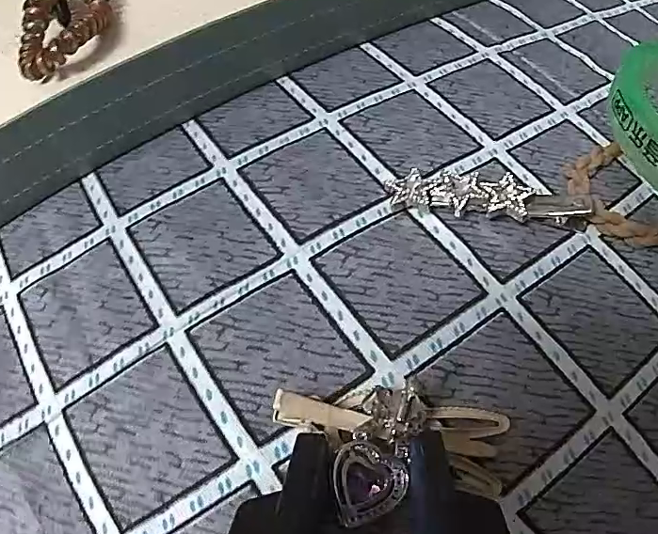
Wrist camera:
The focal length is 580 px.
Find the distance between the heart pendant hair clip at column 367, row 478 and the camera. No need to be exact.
0.12m

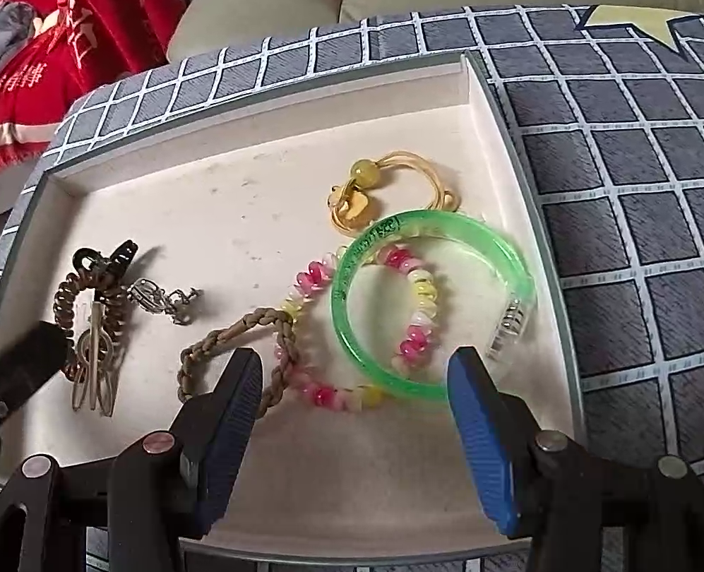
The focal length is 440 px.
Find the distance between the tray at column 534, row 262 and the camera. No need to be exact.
0.14m

